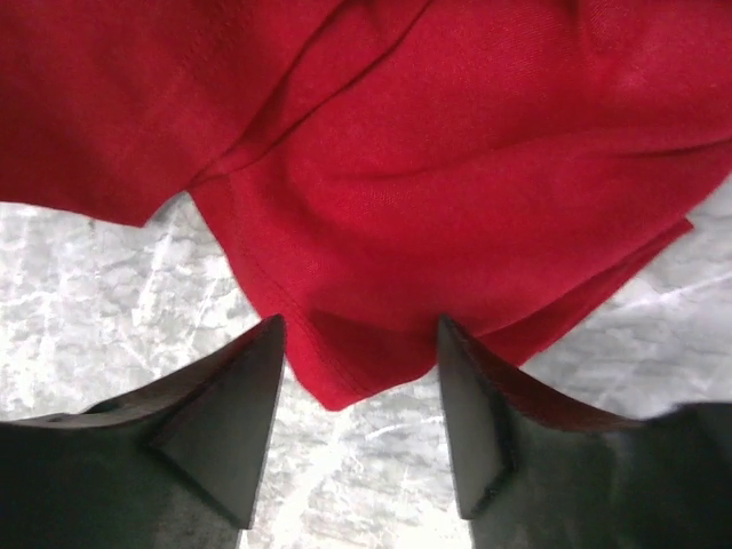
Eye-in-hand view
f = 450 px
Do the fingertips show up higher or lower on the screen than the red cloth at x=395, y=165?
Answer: Lower.
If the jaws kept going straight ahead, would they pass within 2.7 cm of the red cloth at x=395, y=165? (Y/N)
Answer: N.
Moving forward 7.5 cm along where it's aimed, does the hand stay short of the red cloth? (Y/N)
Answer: N.
